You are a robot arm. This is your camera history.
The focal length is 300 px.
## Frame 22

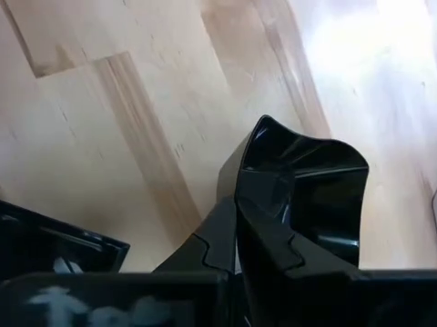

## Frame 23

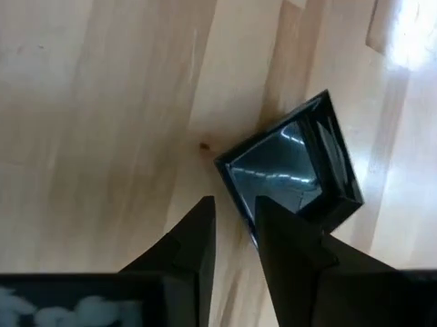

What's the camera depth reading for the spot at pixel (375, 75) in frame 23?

16.5 centimeters

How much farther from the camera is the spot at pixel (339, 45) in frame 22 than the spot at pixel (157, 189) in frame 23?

7.9 centimeters

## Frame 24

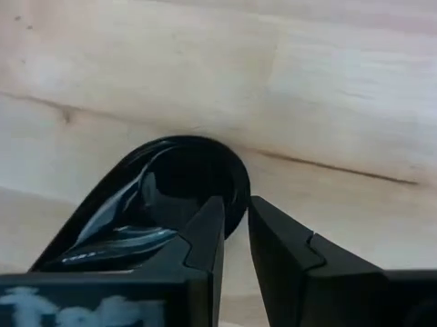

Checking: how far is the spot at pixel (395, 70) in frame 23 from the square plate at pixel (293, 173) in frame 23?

9.5 centimeters

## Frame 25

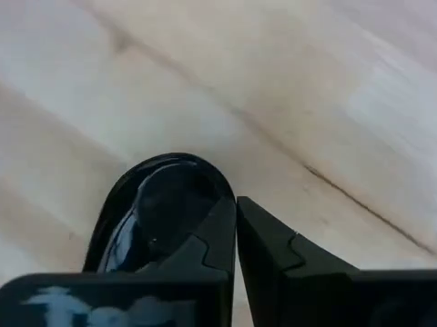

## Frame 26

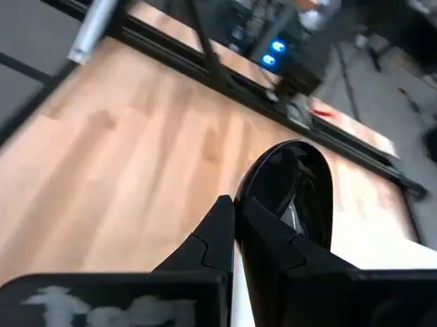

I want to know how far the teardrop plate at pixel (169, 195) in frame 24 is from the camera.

11.9 centimeters

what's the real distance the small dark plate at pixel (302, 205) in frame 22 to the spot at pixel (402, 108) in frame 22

12.6 centimeters

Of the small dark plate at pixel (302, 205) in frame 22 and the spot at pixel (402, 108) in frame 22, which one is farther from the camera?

the spot at pixel (402, 108) in frame 22

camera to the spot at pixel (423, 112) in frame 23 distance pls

18.9 centimeters

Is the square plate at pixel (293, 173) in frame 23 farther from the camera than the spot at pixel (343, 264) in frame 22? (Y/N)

Y

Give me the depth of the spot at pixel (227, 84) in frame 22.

16.5 centimeters

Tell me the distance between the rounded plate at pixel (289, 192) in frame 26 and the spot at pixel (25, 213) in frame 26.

29.8 centimeters

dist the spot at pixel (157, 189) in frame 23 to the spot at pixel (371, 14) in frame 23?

14.5 centimeters

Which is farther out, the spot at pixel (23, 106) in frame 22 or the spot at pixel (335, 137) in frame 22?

the spot at pixel (335, 137) in frame 22

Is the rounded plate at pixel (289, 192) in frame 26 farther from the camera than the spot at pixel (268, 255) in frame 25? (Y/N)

Y

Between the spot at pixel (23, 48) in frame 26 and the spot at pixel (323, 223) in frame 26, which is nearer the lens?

the spot at pixel (323, 223) in frame 26

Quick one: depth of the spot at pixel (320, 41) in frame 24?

10.5 centimeters

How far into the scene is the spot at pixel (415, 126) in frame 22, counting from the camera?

22.2 centimeters

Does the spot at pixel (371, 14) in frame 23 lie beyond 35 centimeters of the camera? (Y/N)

N

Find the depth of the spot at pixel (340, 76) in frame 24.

10.6 centimeters

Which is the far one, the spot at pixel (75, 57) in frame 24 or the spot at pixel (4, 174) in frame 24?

the spot at pixel (4, 174) in frame 24

